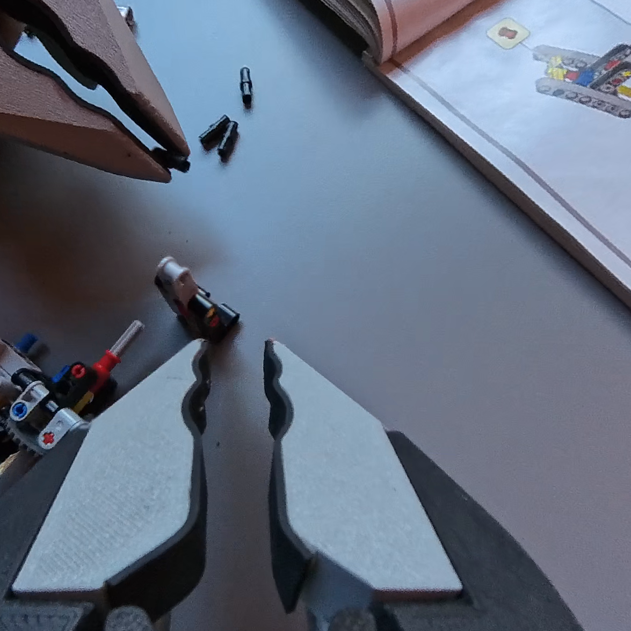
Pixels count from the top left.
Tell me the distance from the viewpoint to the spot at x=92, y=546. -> 5.9 centimeters or so.
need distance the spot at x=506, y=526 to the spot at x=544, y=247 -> Roughly 10.8 centimeters.
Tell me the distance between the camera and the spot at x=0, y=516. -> Depth: 6.1 centimeters.
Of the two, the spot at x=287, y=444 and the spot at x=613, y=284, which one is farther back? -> It's the spot at x=613, y=284.
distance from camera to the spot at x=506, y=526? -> It's roughly 15.2 centimeters from the lens.
